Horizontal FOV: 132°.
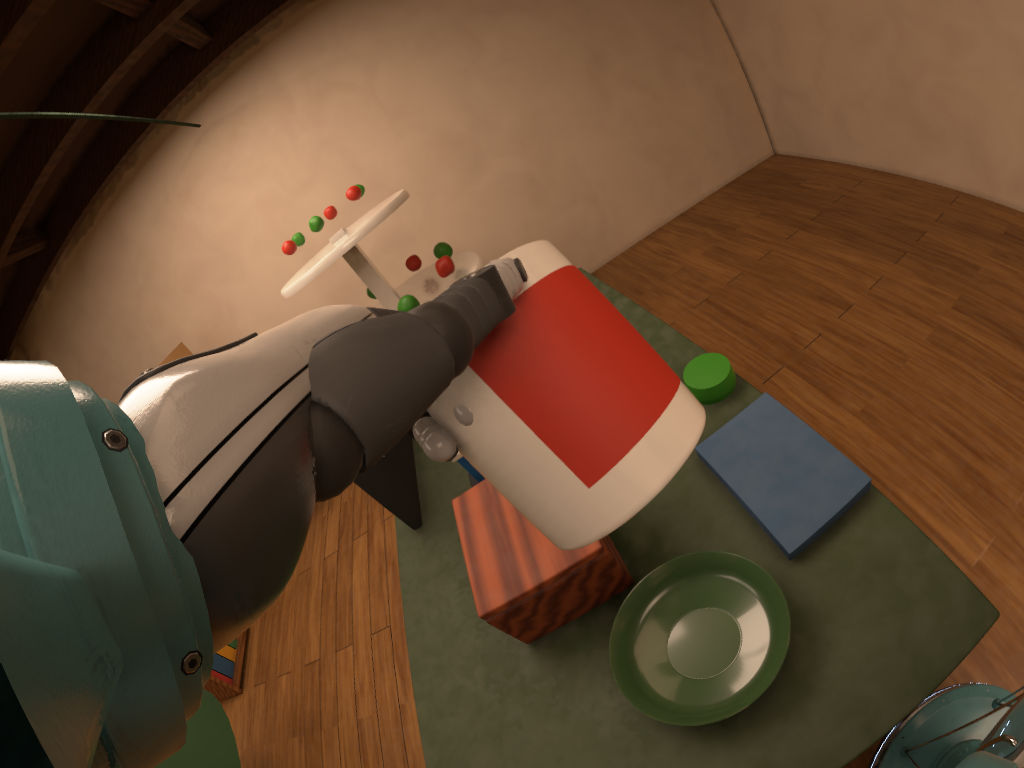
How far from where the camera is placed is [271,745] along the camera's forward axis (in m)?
1.610

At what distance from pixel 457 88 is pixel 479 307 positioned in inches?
121.23

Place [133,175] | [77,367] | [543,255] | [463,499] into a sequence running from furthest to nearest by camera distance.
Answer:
[77,367] > [133,175] > [463,499] > [543,255]

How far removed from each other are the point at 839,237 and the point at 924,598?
8.171 ft

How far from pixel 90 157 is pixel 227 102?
1.029 m

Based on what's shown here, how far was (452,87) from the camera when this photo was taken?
8.126 feet

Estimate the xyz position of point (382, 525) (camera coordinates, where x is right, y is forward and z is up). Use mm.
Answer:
(-791, 2539, -864)

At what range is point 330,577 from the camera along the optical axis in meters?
2.434

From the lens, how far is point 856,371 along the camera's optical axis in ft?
4.882

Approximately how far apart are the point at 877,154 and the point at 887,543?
3.296 metres

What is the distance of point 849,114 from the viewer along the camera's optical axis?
2135mm

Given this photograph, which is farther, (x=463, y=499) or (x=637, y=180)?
(x=637, y=180)

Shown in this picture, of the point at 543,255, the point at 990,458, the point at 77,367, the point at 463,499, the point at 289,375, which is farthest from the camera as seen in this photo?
the point at 77,367

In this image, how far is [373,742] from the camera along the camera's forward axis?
4.715 feet

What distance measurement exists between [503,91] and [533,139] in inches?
16.06

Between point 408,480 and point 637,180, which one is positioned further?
point 637,180

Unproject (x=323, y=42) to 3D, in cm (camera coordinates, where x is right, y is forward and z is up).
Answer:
(-122.4, 209.9, 221.8)

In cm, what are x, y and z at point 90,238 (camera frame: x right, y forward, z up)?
(-318.8, 214.3, 110.1)

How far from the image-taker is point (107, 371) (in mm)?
2631

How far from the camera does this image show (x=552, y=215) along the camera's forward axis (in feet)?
10.113

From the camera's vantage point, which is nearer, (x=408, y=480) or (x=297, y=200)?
(x=408, y=480)

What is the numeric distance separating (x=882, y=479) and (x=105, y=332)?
4824 mm

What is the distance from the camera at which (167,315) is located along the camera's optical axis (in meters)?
2.631
